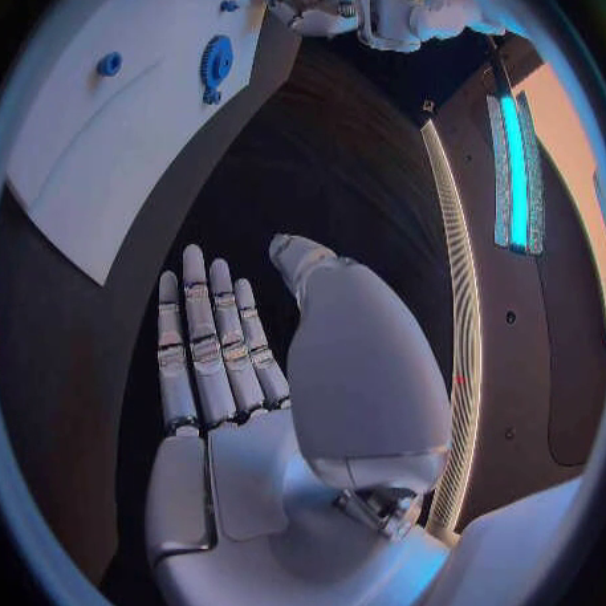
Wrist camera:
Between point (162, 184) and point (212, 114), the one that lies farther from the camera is point (212, 114).
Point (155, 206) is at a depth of 17 cm.
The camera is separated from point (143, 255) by 19 cm.
